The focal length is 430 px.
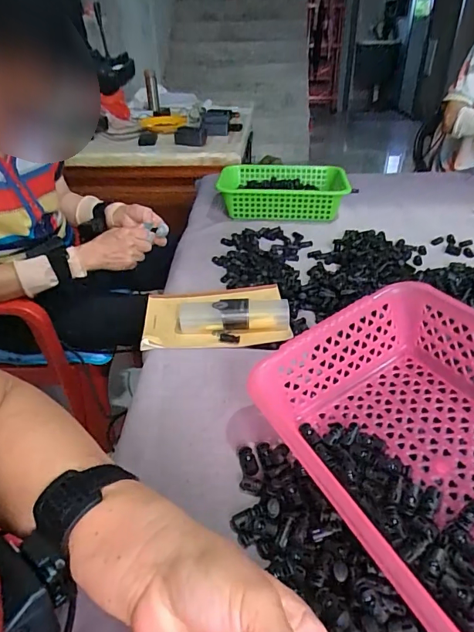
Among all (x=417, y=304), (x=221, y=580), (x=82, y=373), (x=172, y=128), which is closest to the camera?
(x=221, y=580)

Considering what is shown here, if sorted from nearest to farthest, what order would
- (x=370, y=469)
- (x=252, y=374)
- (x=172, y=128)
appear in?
1. (x=370, y=469)
2. (x=252, y=374)
3. (x=172, y=128)

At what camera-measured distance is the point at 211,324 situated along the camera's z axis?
0.615 m

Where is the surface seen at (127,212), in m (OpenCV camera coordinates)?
(-0.237, -0.224, 0.932)

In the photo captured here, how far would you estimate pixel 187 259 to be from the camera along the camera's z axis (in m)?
0.855

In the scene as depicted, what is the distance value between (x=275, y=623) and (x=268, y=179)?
1.042 metres

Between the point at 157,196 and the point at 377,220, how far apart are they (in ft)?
3.760

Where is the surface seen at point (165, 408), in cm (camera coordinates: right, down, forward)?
(-8.1, 10.4, 48.4)

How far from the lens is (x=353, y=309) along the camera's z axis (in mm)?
447

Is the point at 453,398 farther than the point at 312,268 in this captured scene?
No

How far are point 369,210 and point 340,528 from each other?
0.883m

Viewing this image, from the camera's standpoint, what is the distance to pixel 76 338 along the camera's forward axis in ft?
2.917

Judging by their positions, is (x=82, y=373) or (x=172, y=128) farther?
(x=172, y=128)

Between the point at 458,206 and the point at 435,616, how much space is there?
3.439 feet

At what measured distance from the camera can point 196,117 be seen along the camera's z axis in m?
2.329

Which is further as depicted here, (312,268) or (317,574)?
(312,268)

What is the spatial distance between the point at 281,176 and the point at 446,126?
1.706 ft

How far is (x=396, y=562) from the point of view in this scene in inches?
10.44

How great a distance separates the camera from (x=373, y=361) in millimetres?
473

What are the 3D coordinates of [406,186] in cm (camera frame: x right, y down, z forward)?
(48.5, -37.0, 122.6)

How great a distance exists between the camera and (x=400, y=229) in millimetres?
1012

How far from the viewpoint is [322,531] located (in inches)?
13.65

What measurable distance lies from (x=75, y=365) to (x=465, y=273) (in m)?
0.728
